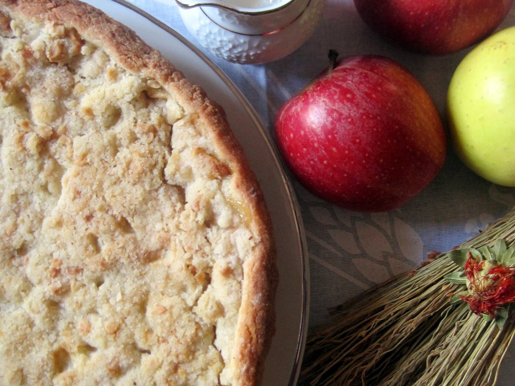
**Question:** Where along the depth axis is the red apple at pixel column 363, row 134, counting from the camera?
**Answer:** 10.8 in or so.

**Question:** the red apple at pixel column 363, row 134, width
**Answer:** 3.0 in, roughly.

